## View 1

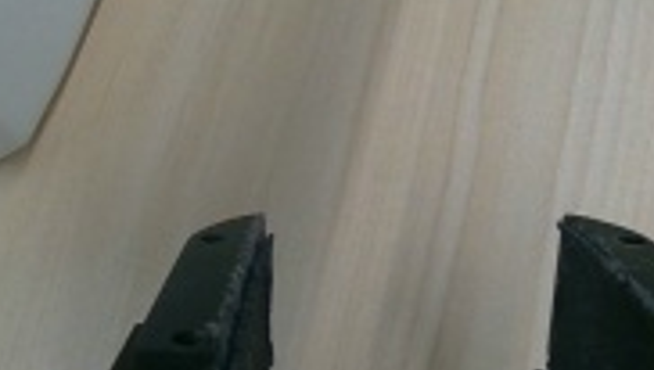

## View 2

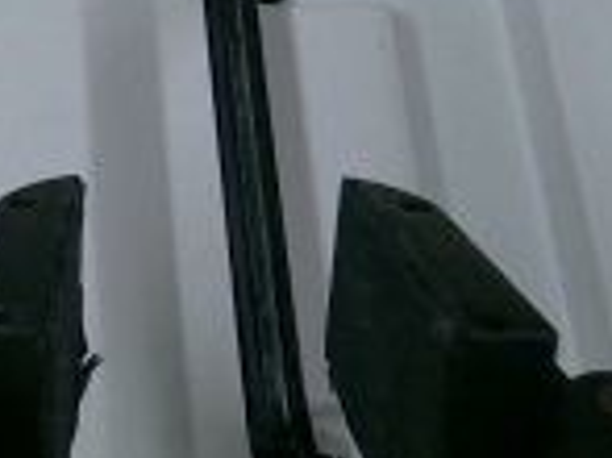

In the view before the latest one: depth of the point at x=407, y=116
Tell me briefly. Roughly 17.4 cm from the viewpoint.
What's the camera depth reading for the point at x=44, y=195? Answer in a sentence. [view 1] That's 17.7 cm.
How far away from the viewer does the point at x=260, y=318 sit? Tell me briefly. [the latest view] Close to 14.0 cm.
